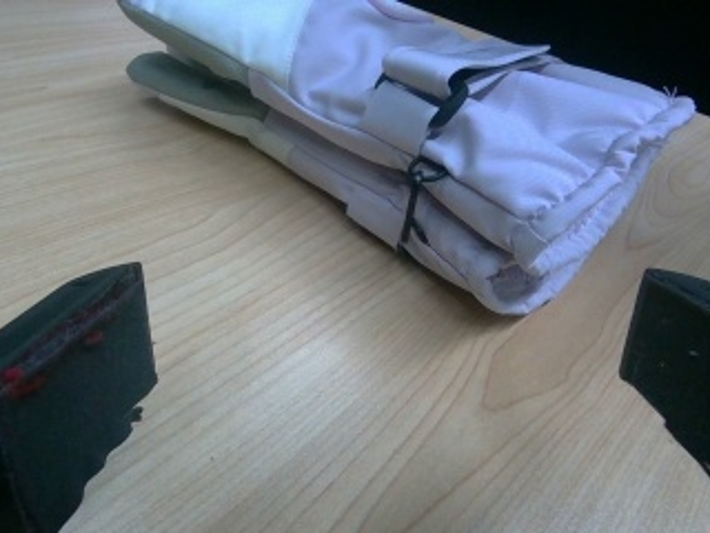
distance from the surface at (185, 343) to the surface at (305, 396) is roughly 1.6 inches
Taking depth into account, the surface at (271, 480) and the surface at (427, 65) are 5.1 inches apart.
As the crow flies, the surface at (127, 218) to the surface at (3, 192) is 2.1 inches.
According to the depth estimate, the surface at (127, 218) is 7.5 inches from the camera.
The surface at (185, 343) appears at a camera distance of 5.9 inches.
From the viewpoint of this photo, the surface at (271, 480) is 4.8 inches away.
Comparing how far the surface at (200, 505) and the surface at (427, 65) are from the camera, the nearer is the surface at (200, 505).
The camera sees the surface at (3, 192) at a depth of 7.5 inches.
